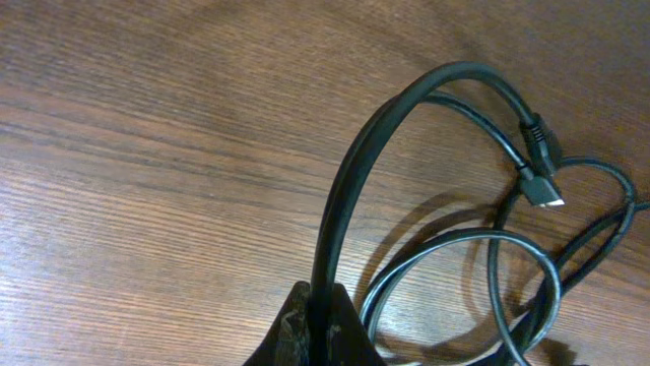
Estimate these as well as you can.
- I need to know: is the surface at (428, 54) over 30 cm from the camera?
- No.
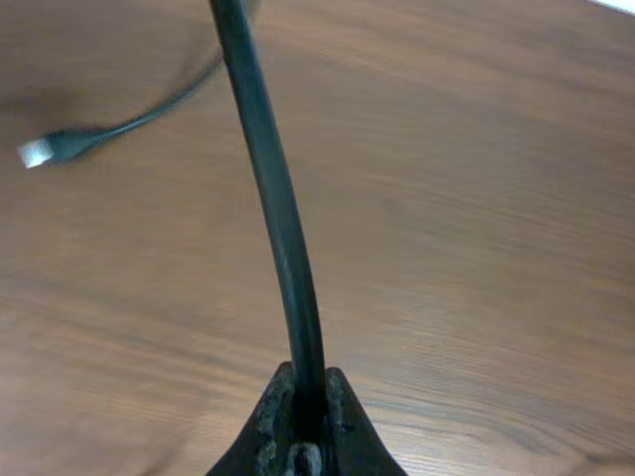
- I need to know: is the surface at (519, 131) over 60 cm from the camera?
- No.
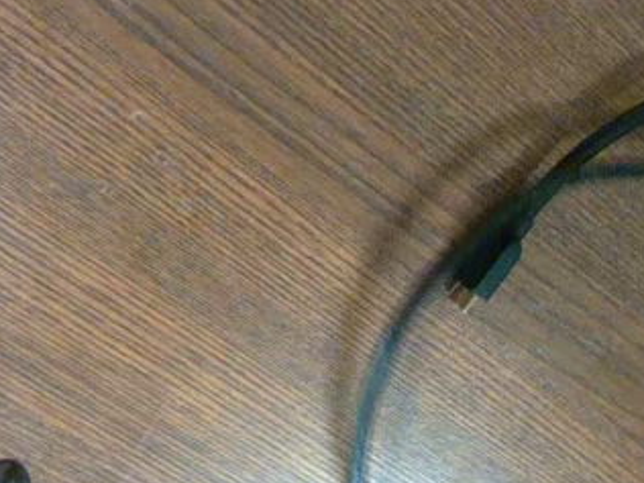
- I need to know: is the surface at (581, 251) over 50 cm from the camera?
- No.
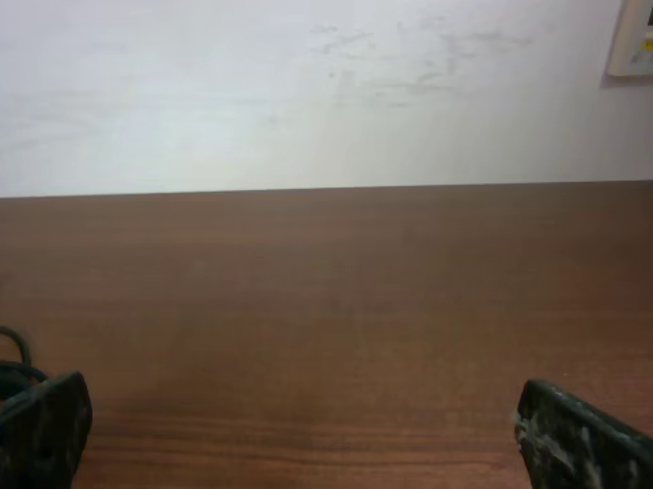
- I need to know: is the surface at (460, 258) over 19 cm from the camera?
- Yes.
